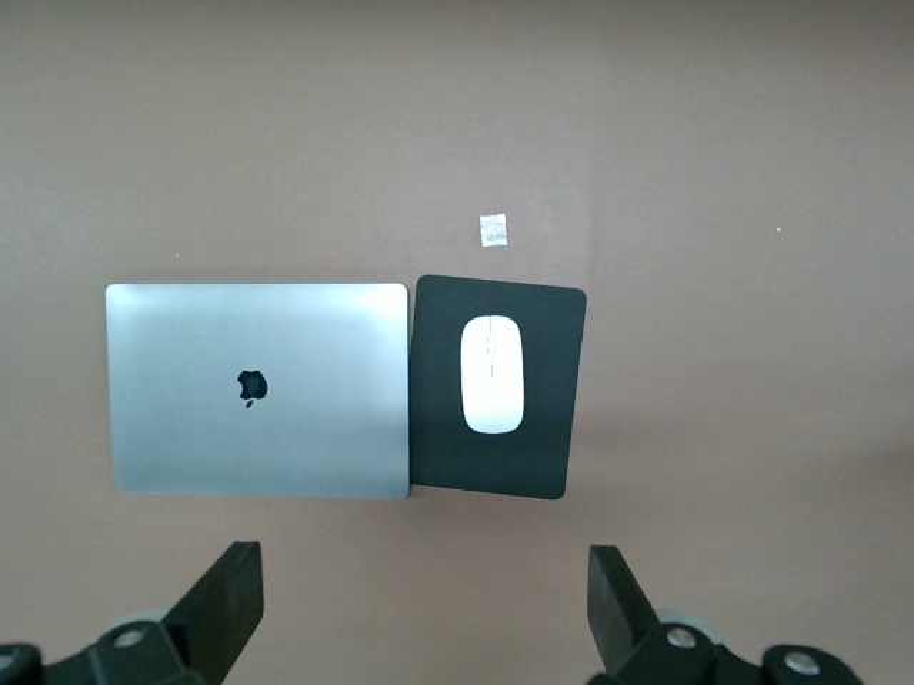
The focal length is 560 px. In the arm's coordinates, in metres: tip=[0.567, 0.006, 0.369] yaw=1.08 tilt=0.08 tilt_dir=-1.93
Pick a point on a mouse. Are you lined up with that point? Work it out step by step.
Mouse: pixel (493, 373)
Spot straight below the gripper: (480, 375)
Offset right in the picture ≈ 0.012 m
Offset up in the picture ≈ 0.002 m
Picture right, in the arm's axes = (cos(yaw), sin(yaw)) = (cos(1.08), sin(1.08)) = (0.471, 0.882)
Picture up, in the arm's axes = (-sin(yaw), cos(yaw)) = (-0.882, 0.471)
Move = offset right × picture right + offset up × picture up = 0.012 × (0.471, 0.882) + 0.002 × (-0.882, 0.471) = (0.004, 0.012) m
New position = tip + move = (0.567, 0.006) + (0.004, 0.012) = (0.571, 0.018) m
Length of the move = √(0.004² + 0.012²) = 0.013 m
Lined up (within 0.02 m)? 0.013 < 0.02, so yes
